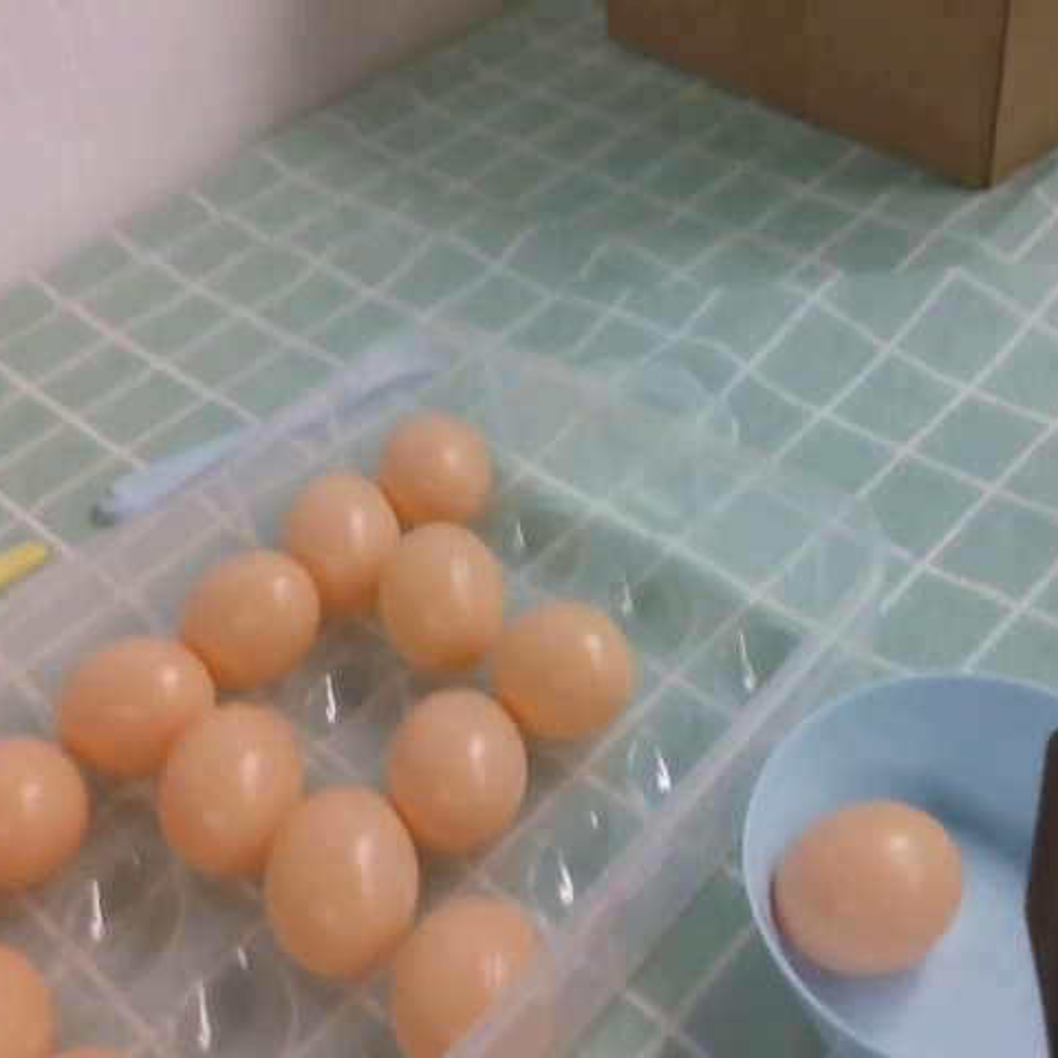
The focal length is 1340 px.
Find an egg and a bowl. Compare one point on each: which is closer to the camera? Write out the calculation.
Egg: pixel (865, 889), depth: about 35.4 cm
Bowl: pixel (931, 724), depth: about 40.1 cm
Comparison: 35.4 < 40.1
Answer: egg
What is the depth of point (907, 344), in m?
0.60
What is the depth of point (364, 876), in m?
0.39
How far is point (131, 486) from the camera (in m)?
0.60
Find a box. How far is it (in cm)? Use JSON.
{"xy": [803, 554], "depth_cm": 48.1}
